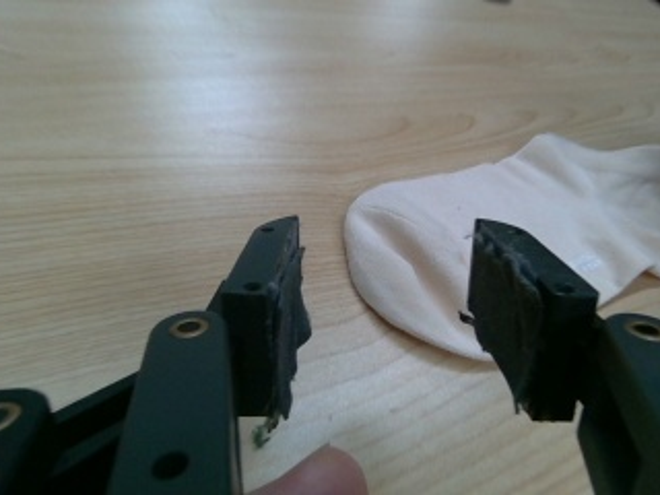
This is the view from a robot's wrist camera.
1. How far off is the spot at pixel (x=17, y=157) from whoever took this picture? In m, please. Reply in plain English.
From where the picture was taken, the spot at pixel (x=17, y=157) is about 0.158 meters away.
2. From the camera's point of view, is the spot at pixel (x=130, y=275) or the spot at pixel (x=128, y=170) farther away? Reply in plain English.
Of the spot at pixel (x=128, y=170) and the spot at pixel (x=130, y=275), the one sitting further away is the spot at pixel (x=128, y=170).
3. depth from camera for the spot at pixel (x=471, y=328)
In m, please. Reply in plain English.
Relative to the camera, the spot at pixel (x=471, y=328) sits at a depth of 0.155 meters.
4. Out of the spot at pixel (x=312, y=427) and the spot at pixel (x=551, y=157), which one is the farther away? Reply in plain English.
Of the spot at pixel (x=312, y=427) and the spot at pixel (x=551, y=157), the one sitting further away is the spot at pixel (x=551, y=157).
